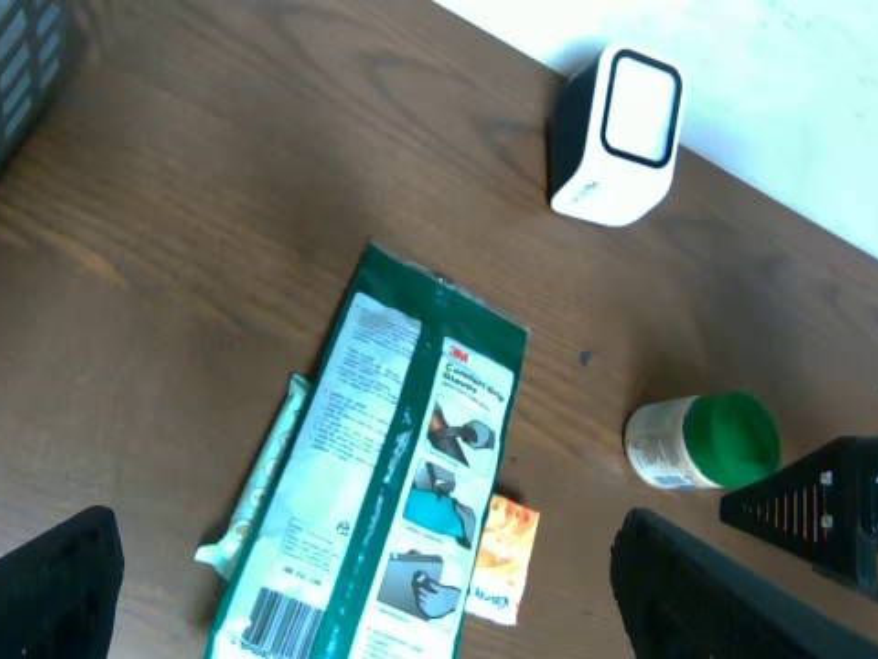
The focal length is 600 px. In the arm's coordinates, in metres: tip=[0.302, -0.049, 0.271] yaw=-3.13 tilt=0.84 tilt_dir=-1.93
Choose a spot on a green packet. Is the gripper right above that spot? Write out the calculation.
Green packet: pixel (352, 575)
Going straight down, the gripper lands at: (179, 523)
Offset right in the image ≈ 0.090 m
Offset up in the image ≈ -0.027 m
Image right, in the arm's axes = (cos(yaw), sin(yaw)) = (cos(-3.13), sin(-3.13)) = (-1.000, -0.012)
Image up, in the arm's axes = (-sin(yaw), cos(yaw)) = (0.012, -1.000)
Move = offset right × image right + offset up × image up = 0.090 × (-1.000, -0.012) + (-0.027) × (0.012, -1.000) = (-0.090, 0.026) m
Goal = tip + move = (0.302, -0.049) + (-0.090, 0.026) = (0.212, -0.023) m
Length of the move = √((-0.090)² + 0.026²) = 0.094 m
Lined up (within 0.02 m)? 0.094 ≥ 0.02, so no
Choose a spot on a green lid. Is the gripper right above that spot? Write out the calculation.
Green lid: pixel (730, 431)
Going straight down, the gripper lands at: (179, 523)
Offset right in the image ≈ 0.346 m
Offset up in the image ≈ 0.060 m
Image right, in the arm's axes = (cos(yaw), sin(yaw)) = (cos(-3.13), sin(-3.13)) = (-1.000, -0.012)
Image up, in the arm's axes = (-sin(yaw), cos(yaw)) = (0.012, -1.000)
Move = offset right × image right + offset up × image up = 0.346 × (-1.000, -0.012) + 0.060 × (0.012, -1.000) = (-0.345, -0.064) m
Goal = tip + move = (0.302, -0.049) + (-0.345, -0.064) = (-0.043, -0.113) m
Length of the move = √((-0.345)² + (-0.064)²) = 0.351 m
Lined up (within 0.02 m)? 0.351 ≥ 0.02, so no
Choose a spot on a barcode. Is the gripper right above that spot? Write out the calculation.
Barcode: pixel (282, 619)
Going straight down, the gripper lands at: (179, 523)
Offset right in the image ≈ 0.051 m
Offset up in the image ≈ -0.048 m
Image right, in the arm's axes = (cos(yaw), sin(yaw)) = (cos(-3.13), sin(-3.13)) = (-1.000, -0.012)
Image up, in the arm's axes = (-sin(yaw), cos(yaw)) = (0.012, -1.000)
Move = offset right × image right + offset up × image up = 0.051 × (-1.000, -0.012) + (-0.048) × (0.012, -1.000) = (-0.052, 0.047) m
Goal = tip + move = (0.302, -0.049) + (-0.052, 0.047) = (0.250, -0.002) m
Length of the move = √((-0.052)² + 0.047²) = 0.070 m
Lined up (within 0.02 m)? 0.070 ≥ 0.02, so no
